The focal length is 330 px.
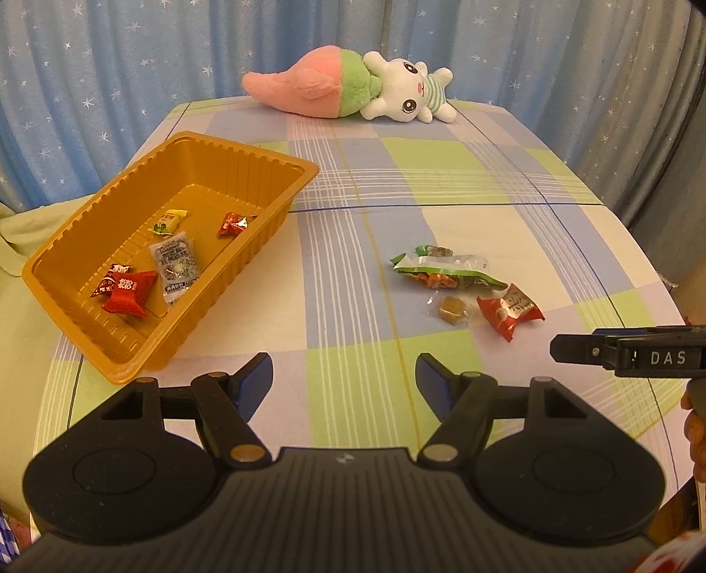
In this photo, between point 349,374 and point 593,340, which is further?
point 349,374

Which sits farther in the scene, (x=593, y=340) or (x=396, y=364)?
(x=396, y=364)

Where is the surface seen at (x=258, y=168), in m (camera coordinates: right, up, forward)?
(-0.096, 0.124, 0.344)

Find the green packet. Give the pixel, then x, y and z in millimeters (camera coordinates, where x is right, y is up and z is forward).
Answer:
(446,273), at (94, 5, 295)

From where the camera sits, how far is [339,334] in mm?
278

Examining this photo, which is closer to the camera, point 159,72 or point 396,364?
point 396,364

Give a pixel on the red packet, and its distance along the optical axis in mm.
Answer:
[509, 310], 268 mm

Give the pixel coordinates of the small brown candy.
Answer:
(450,307)

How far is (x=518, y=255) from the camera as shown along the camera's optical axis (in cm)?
35.2

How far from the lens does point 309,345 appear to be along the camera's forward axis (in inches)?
10.62

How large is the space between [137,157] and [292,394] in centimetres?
48.0

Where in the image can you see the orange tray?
(282, 211)

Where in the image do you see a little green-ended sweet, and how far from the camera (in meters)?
(435, 251), 0.326 meters

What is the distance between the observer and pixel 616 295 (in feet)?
1.049

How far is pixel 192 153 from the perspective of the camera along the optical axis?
0.367 metres

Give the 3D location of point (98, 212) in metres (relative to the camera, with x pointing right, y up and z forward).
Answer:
(-0.272, 0.075, 0.284)

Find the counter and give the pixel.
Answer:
(353, 308)

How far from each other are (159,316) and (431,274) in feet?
0.840

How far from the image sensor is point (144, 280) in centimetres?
27.9

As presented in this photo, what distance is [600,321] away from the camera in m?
0.295

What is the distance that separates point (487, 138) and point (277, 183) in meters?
0.435

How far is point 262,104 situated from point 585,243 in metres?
0.632

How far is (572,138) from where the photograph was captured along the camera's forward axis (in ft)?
2.536
